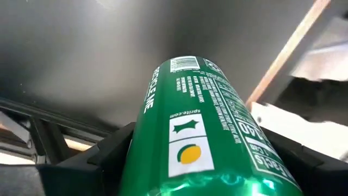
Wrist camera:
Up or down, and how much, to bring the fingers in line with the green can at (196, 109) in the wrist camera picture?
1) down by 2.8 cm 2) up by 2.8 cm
2) up by 2.8 cm
